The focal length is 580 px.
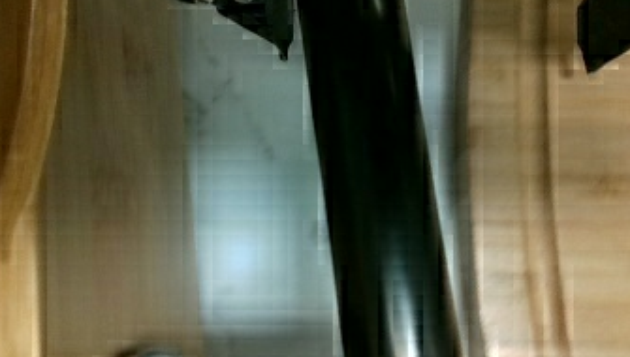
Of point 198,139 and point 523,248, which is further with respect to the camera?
point 198,139

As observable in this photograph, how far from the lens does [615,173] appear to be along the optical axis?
17.6 cm

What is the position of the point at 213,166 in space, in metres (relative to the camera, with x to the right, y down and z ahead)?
(-0.035, -0.004, 0.197)

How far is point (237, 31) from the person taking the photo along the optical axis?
0.669ft

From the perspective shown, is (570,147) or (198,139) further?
(198,139)

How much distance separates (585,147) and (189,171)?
0.417ft

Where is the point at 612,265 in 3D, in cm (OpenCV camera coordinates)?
(8.8, 2.6, 17.2)

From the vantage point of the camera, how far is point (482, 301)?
0.172m

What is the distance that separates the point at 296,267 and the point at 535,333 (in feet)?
0.247

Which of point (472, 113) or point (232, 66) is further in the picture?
point (232, 66)

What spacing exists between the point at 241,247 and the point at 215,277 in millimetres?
13

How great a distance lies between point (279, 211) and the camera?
7.65 inches

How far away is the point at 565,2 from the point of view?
7.25 inches

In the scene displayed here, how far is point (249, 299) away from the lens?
0.624 ft

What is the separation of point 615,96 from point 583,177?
0.091 feet

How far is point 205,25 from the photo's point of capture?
0.204 m

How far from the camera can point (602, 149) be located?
0.582 ft

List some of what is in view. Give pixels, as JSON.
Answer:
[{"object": "thick dark bar", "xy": [373, 185]}]
